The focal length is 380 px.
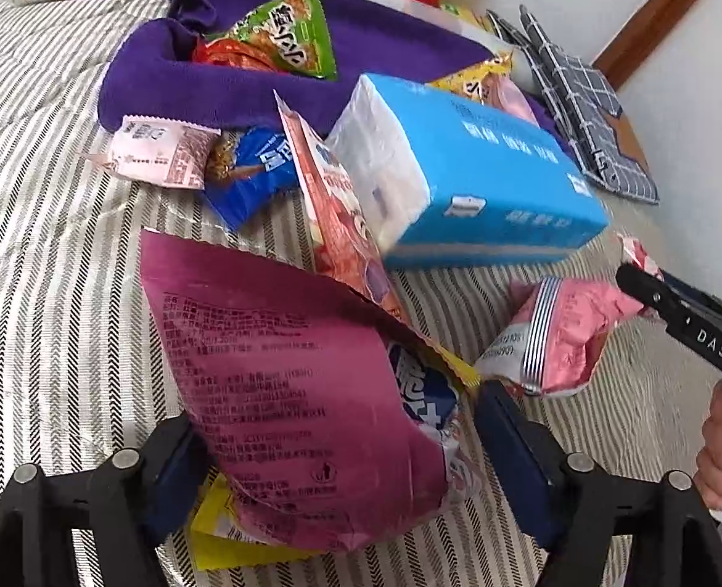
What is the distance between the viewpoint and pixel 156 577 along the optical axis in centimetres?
4.1

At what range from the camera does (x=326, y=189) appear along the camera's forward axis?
0.477 feet

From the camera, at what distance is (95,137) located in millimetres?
147

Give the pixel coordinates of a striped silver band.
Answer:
(539, 332)

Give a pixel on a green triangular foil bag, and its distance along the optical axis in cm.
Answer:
(294, 31), 19.5 cm

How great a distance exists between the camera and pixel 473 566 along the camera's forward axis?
12.2 centimetres

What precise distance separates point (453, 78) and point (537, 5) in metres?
0.416

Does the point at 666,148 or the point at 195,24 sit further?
the point at 666,148

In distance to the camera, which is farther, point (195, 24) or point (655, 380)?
point (655, 380)

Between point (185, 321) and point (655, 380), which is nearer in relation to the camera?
point (185, 321)

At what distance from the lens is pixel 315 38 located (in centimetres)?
20.7

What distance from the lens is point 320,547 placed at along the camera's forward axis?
0.270 ft

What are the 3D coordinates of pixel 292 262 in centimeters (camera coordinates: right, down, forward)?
(-2.9, -1.3, 16.0)

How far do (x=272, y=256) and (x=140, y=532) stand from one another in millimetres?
123

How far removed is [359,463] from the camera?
3.29 inches

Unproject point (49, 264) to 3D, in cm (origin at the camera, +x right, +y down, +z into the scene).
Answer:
(-12.4, -1.1, 11.3)

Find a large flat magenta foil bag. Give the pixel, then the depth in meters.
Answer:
(297, 401), 0.082 meters

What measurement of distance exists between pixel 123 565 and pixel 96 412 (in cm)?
7.7

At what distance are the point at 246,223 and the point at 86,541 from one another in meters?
0.142

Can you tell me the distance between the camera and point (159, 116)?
154 millimetres
